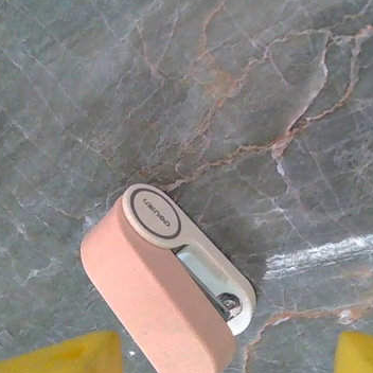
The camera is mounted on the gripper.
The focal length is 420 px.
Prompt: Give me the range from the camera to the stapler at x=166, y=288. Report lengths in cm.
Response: 12 cm.

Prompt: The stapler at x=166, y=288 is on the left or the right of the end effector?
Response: Left.

